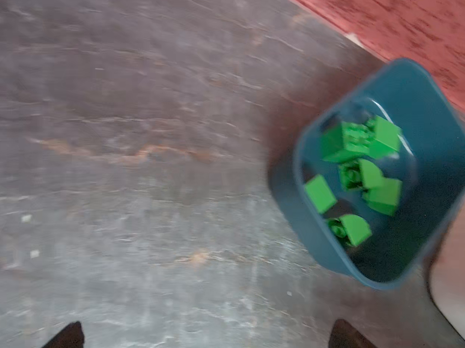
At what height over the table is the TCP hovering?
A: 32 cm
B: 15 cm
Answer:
B
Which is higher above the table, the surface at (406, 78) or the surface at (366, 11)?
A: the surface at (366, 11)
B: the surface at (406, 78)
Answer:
B
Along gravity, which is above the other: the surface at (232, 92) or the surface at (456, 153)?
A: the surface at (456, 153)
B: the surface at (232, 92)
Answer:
A
